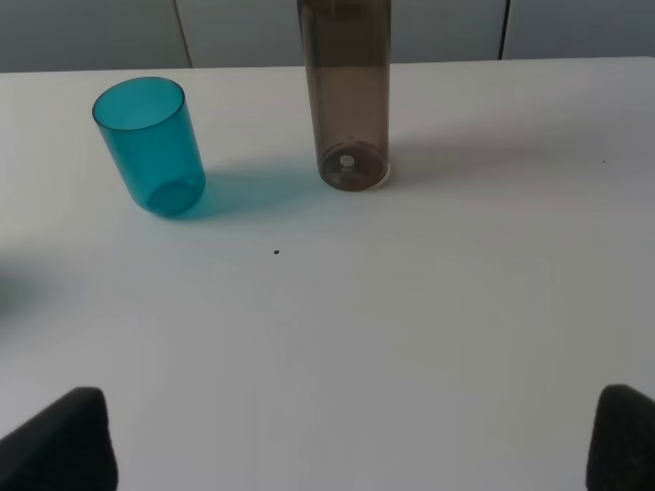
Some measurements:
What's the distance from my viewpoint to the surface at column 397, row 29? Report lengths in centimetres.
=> 75.9
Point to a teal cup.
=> column 151, row 145
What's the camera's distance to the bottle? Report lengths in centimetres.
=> 46.1
